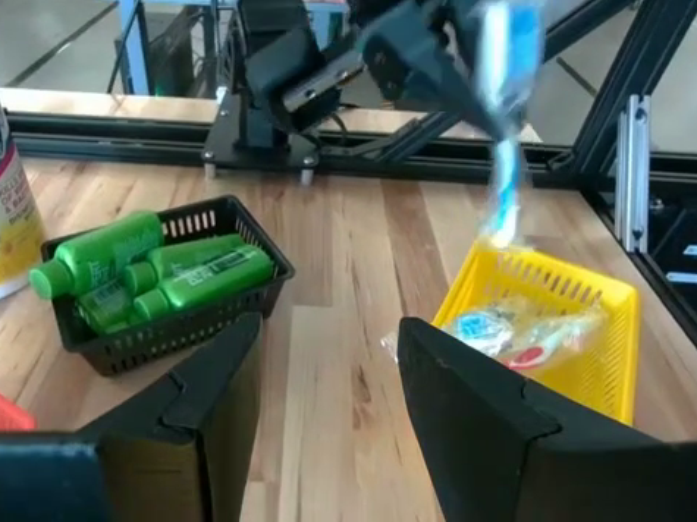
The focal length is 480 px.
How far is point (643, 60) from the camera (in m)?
0.44
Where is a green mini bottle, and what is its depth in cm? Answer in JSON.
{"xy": [96, 255], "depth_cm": 31.5}
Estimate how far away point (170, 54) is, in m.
1.88
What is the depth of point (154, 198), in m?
0.49
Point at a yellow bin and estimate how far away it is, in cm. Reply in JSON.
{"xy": [499, 273], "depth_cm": 37.2}
